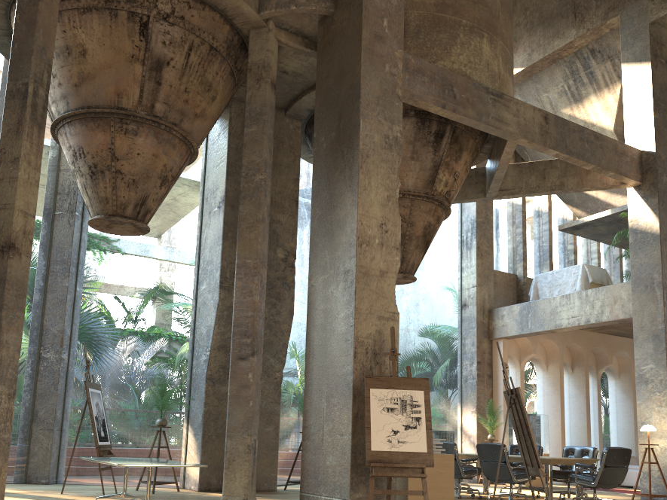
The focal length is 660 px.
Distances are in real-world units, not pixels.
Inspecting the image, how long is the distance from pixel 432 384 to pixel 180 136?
49878 millimetres

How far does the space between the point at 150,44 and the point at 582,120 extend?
1055 cm

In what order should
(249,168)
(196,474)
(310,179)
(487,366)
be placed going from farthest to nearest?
(310,179) > (487,366) > (196,474) > (249,168)

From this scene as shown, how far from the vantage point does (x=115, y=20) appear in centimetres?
851

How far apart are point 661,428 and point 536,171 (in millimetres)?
5278

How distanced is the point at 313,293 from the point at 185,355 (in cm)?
3926

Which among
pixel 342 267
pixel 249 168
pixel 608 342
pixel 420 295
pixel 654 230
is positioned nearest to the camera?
pixel 342 267

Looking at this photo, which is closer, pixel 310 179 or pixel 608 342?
pixel 608 342

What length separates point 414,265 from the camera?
37.4 feet

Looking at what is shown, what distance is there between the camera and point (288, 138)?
38.4 ft

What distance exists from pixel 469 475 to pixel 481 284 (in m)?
6.32

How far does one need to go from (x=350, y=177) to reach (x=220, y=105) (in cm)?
294

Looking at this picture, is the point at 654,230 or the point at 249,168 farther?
the point at 654,230

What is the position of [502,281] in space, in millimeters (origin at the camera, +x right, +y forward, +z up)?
(4137, 16293, -777)

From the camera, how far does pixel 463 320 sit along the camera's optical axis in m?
15.8

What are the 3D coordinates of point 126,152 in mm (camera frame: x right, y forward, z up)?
(-2695, 8800, 1254)

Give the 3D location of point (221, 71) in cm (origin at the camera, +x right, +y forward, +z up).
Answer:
(-154, 949, 245)

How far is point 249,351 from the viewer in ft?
26.7

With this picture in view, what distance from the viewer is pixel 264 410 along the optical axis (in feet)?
34.8

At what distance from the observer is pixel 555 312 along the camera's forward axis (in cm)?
1401

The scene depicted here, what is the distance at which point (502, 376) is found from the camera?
15.1m

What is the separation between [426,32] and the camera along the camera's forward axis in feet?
34.7

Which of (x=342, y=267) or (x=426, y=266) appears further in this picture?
(x=426, y=266)
